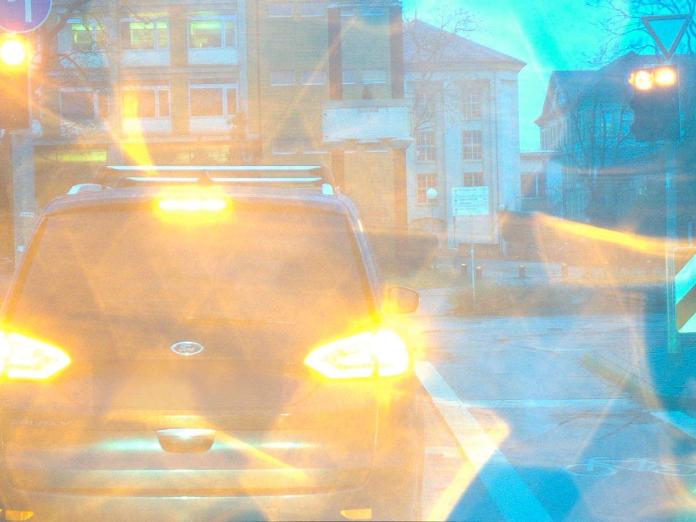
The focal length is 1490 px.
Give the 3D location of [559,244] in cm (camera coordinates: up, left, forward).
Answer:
(15, -190, 1340)

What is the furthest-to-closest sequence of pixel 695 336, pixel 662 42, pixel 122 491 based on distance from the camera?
pixel 662 42 > pixel 695 336 > pixel 122 491

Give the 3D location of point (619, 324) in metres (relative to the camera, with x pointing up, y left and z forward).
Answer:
(-0.57, -2.43, 13.35)

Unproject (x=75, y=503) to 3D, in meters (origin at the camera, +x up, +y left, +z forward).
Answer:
(-0.90, 1.01, 5.54)

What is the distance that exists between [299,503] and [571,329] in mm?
8267

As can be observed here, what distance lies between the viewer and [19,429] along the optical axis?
5.56m

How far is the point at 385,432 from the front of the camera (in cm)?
558

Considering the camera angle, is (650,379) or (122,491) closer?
(122,491)

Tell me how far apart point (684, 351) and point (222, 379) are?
8.44 metres

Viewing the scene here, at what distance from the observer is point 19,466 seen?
557cm

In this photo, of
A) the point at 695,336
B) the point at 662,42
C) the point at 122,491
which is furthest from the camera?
the point at 662,42

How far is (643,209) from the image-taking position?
13334 mm

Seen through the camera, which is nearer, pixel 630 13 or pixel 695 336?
pixel 695 336

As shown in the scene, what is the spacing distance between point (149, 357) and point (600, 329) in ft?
27.5

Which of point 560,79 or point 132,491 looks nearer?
point 132,491

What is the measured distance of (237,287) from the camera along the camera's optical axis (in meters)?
5.54

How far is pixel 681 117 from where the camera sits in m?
13.2

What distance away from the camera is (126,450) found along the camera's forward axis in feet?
18.0

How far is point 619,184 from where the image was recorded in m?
13.3

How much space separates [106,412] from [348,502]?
954 millimetres

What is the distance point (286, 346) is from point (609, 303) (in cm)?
821

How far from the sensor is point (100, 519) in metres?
5.46

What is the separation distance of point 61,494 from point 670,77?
8.98 metres
